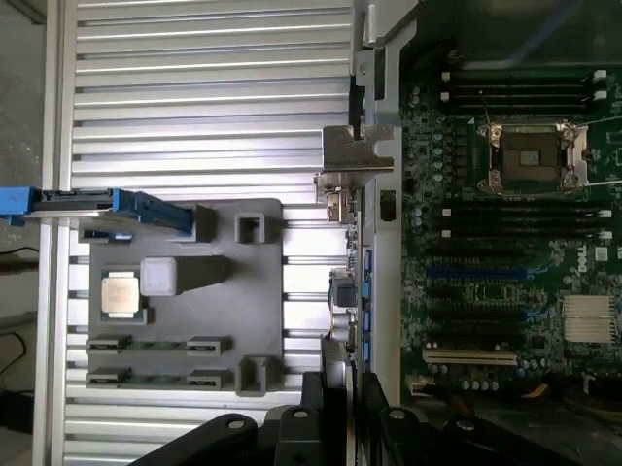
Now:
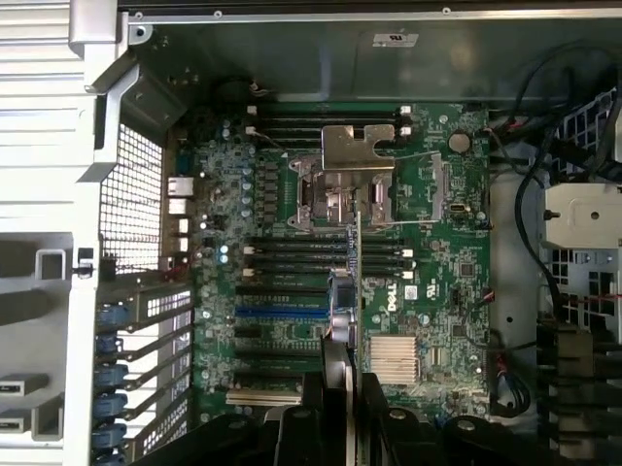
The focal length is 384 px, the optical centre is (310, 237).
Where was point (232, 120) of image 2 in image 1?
[420, 88]
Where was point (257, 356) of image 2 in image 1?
[448, 317]
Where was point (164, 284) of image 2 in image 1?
hidden
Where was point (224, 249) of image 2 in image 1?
[419, 211]
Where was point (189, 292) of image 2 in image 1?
hidden
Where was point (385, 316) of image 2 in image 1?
[576, 277]
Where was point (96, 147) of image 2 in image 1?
[377, 97]
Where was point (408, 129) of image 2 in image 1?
[604, 93]
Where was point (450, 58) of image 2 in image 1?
out of view
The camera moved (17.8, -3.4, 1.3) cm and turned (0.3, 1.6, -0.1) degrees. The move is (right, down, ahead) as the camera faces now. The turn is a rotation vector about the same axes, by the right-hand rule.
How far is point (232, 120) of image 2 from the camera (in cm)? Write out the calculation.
Same point in image 1: (420, 88)
Lens distortion: small
Without the rotation = (420, 88) rotated by (-0.3, -1.6, 0.1) degrees = (409, 92)
Parallax in x = 409 - 232 = 177 px
Pixels from centre = 409 - 310 = 99 px
Depth = (focal length · move right - pixels from centre · move ahead) / parallax = (384 · 17.8 - 99 · 1.3) / 177 = (6835.2 - 128.7) / 177 = 6706.5 / 177 = 37.9 cm
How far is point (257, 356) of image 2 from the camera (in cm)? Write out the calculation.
Same point in image 1: (448, 317)
Lens distortion: small
Without the rotation = (448, 317) rotated by (-0.3, -1.6, 0.1) degrees = (436, 319)
Parallax in x = 436 - 257 = 179 px
Pixels from centre = 436 - 310 = 126 px
Depth = (focal length · move right - pixels from centre · move ahead) / parallax = (384 · 17.8 - 126 · 1.3) / 179 = (6835.2 - 163.8) / 179 = 6671.4 / 179 = 37.3 cm
